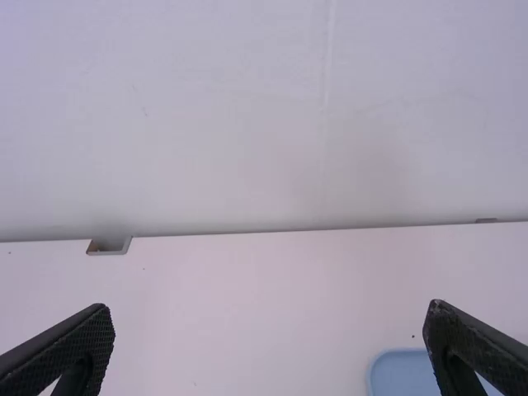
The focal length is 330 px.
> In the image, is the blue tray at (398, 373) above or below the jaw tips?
below
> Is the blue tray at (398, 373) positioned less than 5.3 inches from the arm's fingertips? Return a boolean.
false
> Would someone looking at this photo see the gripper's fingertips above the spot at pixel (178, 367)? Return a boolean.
true
